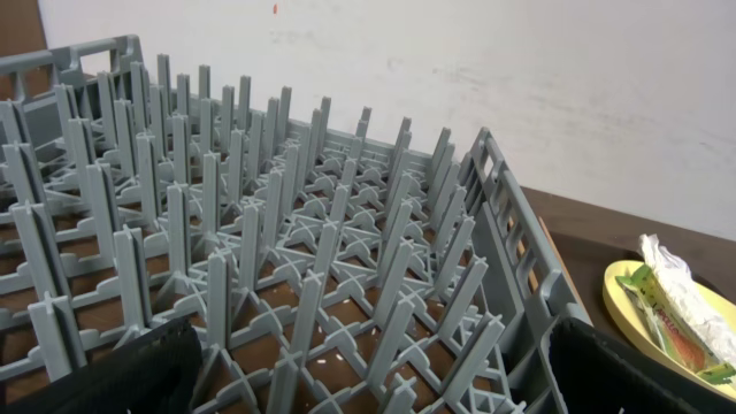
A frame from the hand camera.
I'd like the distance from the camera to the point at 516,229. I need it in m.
~0.328 m
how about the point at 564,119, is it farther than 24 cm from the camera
Yes
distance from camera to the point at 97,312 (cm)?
~25.4 cm
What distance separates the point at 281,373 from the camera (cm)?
~16.1 cm
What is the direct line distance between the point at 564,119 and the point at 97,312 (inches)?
~23.9 in
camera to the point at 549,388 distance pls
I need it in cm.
~22.6 cm
